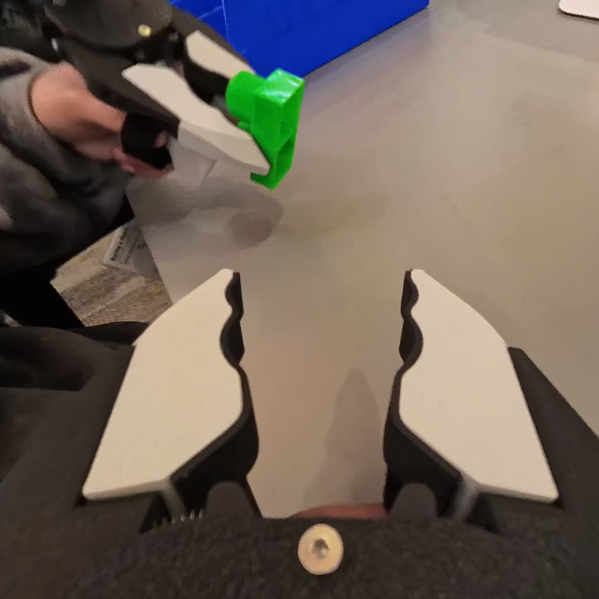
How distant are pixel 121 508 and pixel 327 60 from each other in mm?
505

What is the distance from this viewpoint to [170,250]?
318 millimetres

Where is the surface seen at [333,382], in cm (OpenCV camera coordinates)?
(2.0, 4.8, 20.6)

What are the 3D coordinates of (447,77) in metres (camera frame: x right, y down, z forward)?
(0.151, -0.223, 0.354)

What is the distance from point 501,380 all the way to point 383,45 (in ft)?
1.593

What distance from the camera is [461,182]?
267 millimetres

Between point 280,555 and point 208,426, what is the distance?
2.9 cm

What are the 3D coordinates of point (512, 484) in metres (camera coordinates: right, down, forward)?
(0.036, 0.031, 0.058)

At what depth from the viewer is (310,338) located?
0.228 meters

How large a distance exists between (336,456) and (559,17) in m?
0.491

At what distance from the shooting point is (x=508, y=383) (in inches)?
3.03

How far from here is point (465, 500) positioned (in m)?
0.061

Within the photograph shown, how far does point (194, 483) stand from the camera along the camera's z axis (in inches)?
2.58

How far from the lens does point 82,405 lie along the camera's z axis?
0.078 metres

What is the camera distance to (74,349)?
0.328 meters

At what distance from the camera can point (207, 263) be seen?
0.296 meters
